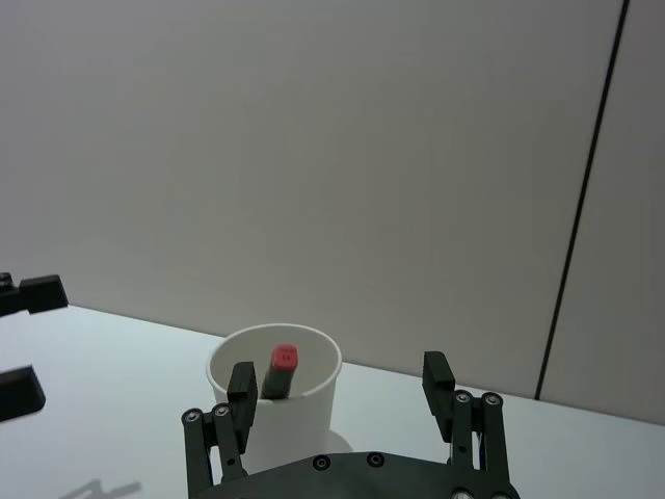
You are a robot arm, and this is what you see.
Input: Quick one: depth of the cup at pixel (313,417)? In inches, please. Answer in a sentence.
Output: The depth is 9.7 inches.
Input: distance from camera to point (24,113)? In inches, please. Tell me briefly.
Output: 18.6 inches, roughly.
Input: Give an estimate of the distance between the cup at pixel (313,417) and point (90,66). In inches, please. Tell me briefly.
Output: roughly 16.6 inches
Input: Is point (18,327) nearer to the camera than point (278,450), or the other way round? Tell me briefly.
Output: Point (278,450), I think.
Input: Please give distance of point (115,80) from point (457,206). In inches, please. Tell me briefly.
Output: ~14.6 inches
Input: Estimate, in the real 3D scene, the distance from point (278,450) to point (18,327). In inches, please. Tell me briefly.
Output: Best guess: 16.9 inches.
Input: Taking depth into account, what's the distance between point (32,422) and point (24,113)? In inches, please. Tell me briefly.
Output: Close to 13.5 inches.
